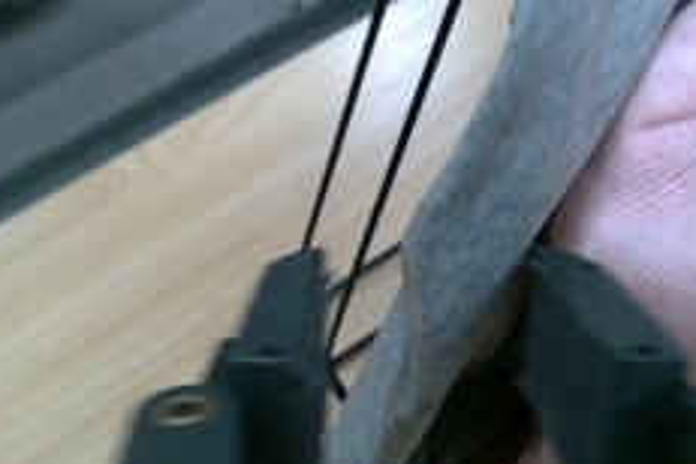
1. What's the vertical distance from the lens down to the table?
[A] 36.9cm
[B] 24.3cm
B
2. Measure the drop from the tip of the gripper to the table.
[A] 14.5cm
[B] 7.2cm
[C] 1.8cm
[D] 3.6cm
A
